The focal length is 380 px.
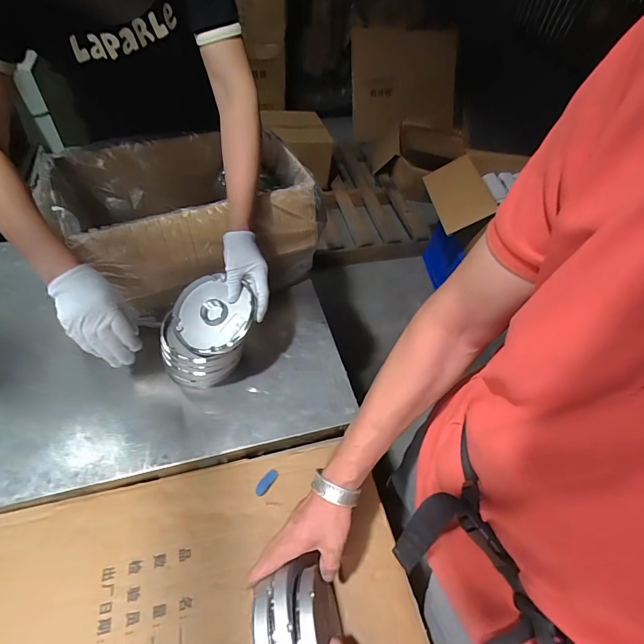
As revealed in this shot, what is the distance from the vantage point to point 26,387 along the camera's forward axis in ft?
2.060

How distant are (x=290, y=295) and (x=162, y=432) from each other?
0.383m

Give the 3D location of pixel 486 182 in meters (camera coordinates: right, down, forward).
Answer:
(0.686, -0.583, 1.591)

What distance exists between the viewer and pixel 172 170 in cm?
78.3

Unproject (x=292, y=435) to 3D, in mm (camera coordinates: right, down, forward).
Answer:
(-50, 188, 634)

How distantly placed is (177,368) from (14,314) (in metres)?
0.354

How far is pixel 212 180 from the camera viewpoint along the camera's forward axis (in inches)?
32.84

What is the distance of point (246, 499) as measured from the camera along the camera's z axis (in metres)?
0.587

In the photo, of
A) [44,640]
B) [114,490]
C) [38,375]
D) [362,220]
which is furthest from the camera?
[362,220]

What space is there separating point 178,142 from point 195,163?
0.052 metres

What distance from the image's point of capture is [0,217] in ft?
1.657

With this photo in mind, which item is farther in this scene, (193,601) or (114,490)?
(114,490)

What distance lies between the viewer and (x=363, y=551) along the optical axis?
55.1cm

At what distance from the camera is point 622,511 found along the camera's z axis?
216 millimetres

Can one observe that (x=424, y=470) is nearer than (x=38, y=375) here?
Yes

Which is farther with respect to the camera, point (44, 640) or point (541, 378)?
point (44, 640)

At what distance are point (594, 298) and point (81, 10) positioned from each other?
0.745 m

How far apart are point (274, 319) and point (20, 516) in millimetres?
497

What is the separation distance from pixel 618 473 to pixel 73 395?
705 millimetres

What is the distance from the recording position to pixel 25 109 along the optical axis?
3.892 ft

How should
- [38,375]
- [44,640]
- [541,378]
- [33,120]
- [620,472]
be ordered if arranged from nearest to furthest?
[620,472]
[541,378]
[44,640]
[38,375]
[33,120]

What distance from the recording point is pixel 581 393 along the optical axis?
247mm

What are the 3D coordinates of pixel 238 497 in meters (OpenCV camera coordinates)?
(-0.129, 0.270, 0.588)
